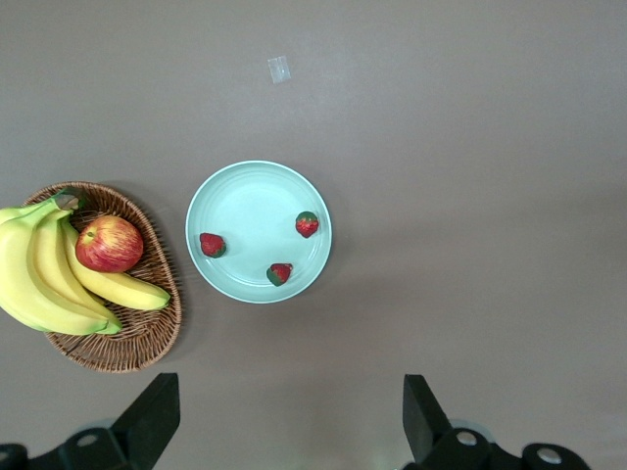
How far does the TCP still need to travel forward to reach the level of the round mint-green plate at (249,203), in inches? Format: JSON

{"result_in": 14.7}

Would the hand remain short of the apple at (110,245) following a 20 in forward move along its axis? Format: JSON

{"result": false}

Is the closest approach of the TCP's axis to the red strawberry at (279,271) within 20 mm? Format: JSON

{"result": false}

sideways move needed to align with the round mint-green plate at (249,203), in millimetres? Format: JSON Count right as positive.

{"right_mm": -84}

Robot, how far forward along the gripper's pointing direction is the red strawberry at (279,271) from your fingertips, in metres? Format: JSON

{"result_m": 0.362}

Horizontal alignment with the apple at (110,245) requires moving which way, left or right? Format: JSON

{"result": "left"}

